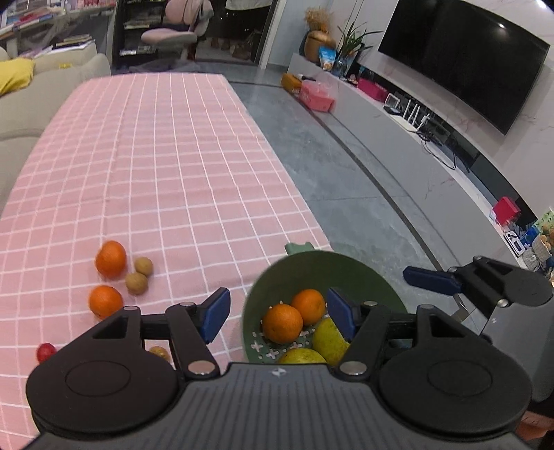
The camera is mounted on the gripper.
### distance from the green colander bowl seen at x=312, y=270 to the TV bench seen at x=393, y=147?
1501 millimetres

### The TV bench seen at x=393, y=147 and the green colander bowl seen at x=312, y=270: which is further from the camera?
The TV bench

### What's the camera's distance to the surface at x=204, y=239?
359 millimetres

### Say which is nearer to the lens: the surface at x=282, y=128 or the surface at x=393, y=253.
The surface at x=393, y=253

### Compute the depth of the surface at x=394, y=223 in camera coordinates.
1204 millimetres

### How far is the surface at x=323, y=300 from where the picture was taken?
304 millimetres

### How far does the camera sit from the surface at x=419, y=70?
1293 millimetres

